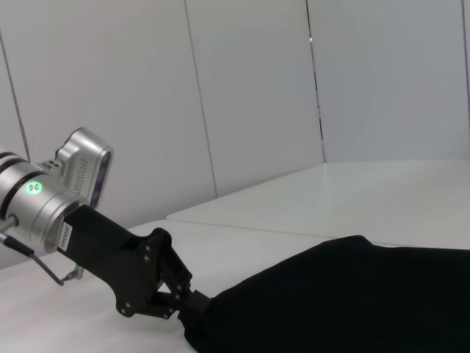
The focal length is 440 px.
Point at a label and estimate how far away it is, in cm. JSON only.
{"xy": [67, 228], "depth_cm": 40.3}
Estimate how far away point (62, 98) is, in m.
0.844
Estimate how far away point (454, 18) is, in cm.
98.7
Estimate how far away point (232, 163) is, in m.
1.108
